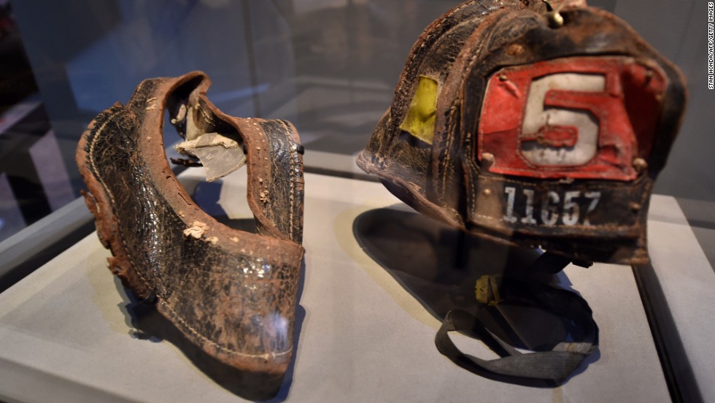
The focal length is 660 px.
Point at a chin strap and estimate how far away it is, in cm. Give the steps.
Position in the image: (516, 359)
Opposite edges: (448, 358), (594, 321)
Apparent size = √((594 - 448)² + (358 - 321)²) = 151 px
Real size ≈ 11.9 cm
Distance from the camera = focal length · real size / apparent size = 660 · 11.9 / 151 = 52.0 cm
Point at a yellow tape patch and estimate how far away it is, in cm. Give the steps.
Position in the image: (422, 111)
Opposite edges: (418, 138), (427, 77)
Apparent size = √((427 - 418)² + (138 - 77)²) = 62 px
Real size ≈ 5.3 cm
Distance from the camera = focal length · real size / apparent size = 660 · 5.3 / 62 = 56.4 cm
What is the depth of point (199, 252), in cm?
52.0
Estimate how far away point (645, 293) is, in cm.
60.9
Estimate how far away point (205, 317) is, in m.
0.50
